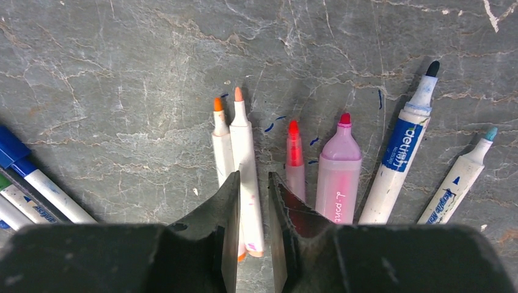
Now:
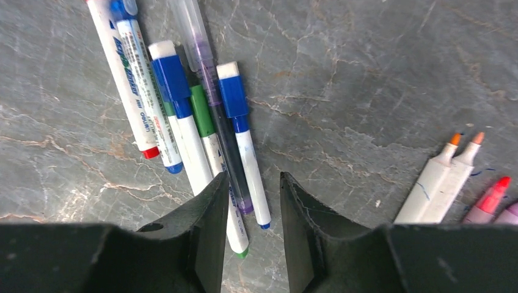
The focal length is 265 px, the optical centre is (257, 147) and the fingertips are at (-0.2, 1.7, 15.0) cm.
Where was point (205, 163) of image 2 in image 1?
[13, 213]
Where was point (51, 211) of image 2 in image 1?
out of view
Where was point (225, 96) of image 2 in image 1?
out of view
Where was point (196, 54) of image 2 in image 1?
out of view
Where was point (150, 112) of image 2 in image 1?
out of view
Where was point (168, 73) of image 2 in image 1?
out of view
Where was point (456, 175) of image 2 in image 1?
[240, 140]
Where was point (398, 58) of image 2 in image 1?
[115, 51]
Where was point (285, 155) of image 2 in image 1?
[88, 178]
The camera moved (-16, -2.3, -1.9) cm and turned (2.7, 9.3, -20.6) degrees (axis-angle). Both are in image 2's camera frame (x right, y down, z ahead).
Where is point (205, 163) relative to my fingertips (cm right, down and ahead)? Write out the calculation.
Match in image 1: (13, 213)
Lens distortion: small
With the camera's turn undone = (13, 213) rotated by (-2.7, -9.3, 20.6) degrees = (-95, 123)
Parallax in x = -95 - 205 = -300 px
Pixels from centre = -95 - 257 = -352 px
Depth = (focal length * move right - pixels from centre * move ahead) / parallax = (265 * (-16) - (-352) * (-1.9)) / (-300) = (-4240 - 668.8) / (-300) = -4908.8 / (-300) = 16.4 cm
Right of the camera = (x - centre x) * depth / focal length = (205 - 257) * 16.4 / 265 = -3.2 cm
Down from the camera = (y - centre y) * depth / focal length = (163 - 147) * 16.4 / 265 = 1.0 cm
Offset = (right, down, depth) - fingertips = (-3.2, 1.0, 16.4) - (-0.2, 1.7, 15.0) = (-3.0, -0.7, 1.4) cm
Between the fingers? maybe
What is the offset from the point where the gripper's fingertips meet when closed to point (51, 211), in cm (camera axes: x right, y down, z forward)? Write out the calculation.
Match in image 1: out of view, so can't triangulate
Depth ~ 19.3 cm
Right of the camera ~ -15.2 cm
Down from the camera ~ 4.7 cm
Offset = (right, down, depth) - fingertips = (-15.2, 4.7, 19.3) - (-0.2, 1.7, 15.0) = (-15.0, 3.0, 4.3) cm
Between the fingers? no
